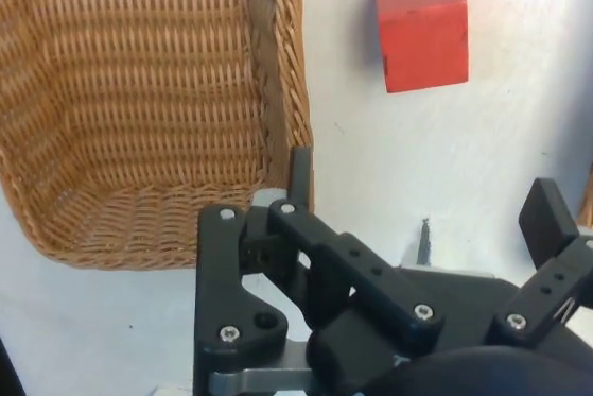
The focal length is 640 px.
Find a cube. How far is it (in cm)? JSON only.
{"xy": [424, 44], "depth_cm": 36.1}
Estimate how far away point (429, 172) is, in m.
0.47
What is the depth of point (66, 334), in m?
0.59
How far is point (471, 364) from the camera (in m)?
0.12
